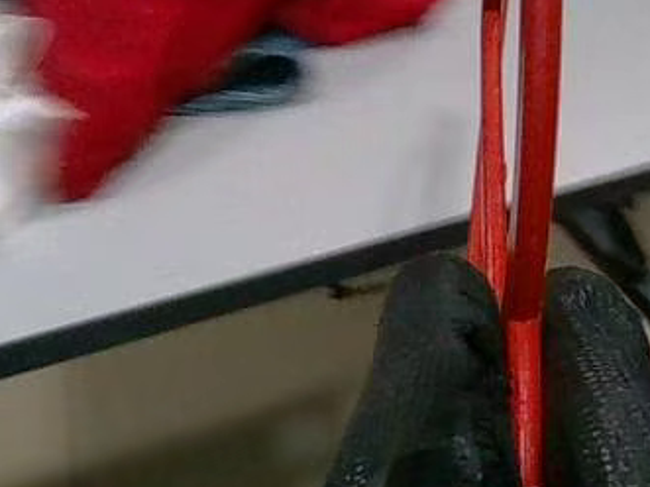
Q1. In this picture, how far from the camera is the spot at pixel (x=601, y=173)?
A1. 334 millimeters

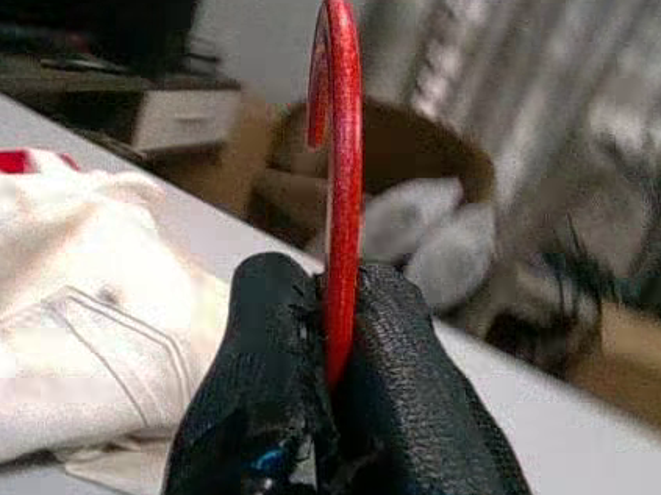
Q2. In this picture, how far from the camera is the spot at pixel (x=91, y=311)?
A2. 353 millimeters

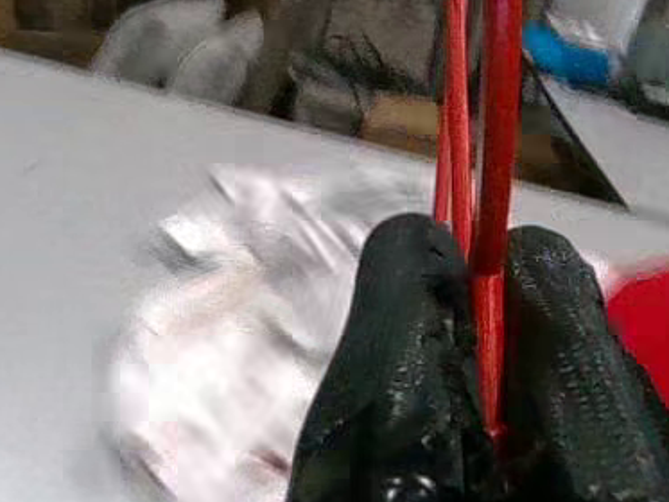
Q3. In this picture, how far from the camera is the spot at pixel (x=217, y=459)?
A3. 328 millimeters

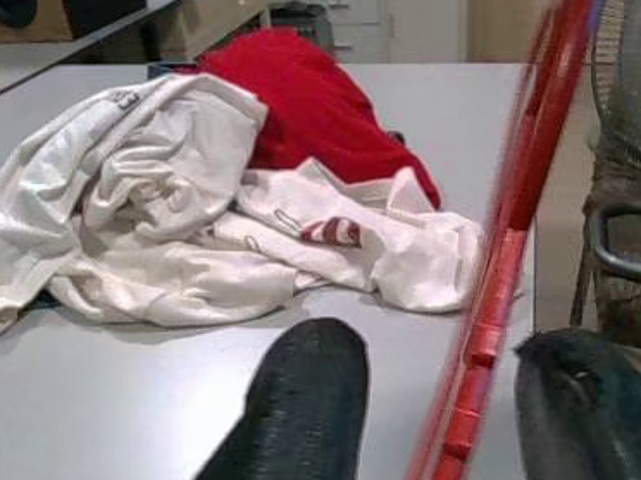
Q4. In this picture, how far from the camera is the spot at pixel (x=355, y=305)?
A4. 474 millimeters

